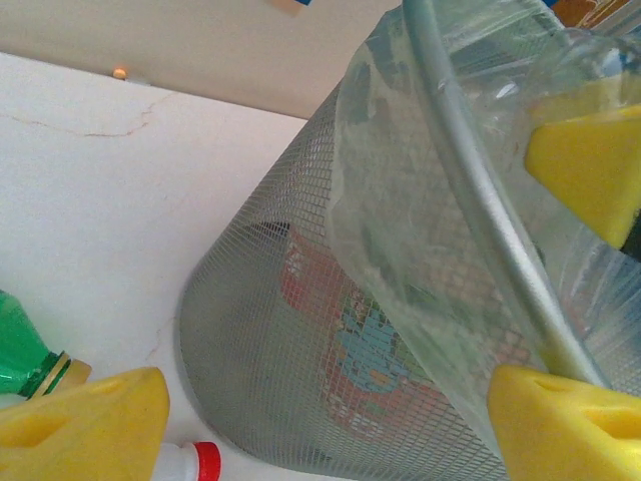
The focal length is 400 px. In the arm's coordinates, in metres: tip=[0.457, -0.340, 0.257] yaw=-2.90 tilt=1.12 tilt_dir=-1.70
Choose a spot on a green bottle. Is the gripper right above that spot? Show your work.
Green bottle: at (32, 371)
Spot straight below the gripper: (113, 445)
Gap right in the picture ≈ -0.058 m
Gap up in the picture ≈ 0.032 m
Picture right, in the arm's axes = (cos(yaw), sin(yaw)) = (cos(-2.90), sin(-2.90)) = (-0.971, -0.239)
Picture up, in the arm's axes = (-sin(yaw), cos(yaw)) = (0.239, -0.971)
Move = gap right × picture right + gap up × picture up = -0.058 × (-0.971, -0.239) + 0.032 × (0.239, -0.971) = (0.064, -0.017) m
Target = tip + move = (0.457, -0.340) + (0.064, -0.017) = (0.521, -0.357) m
Length of the move = √(0.064² + (-0.017)²) = 0.066 m
Lined up (within 0.02 m)? 0.066 ≥ 0.02, so no
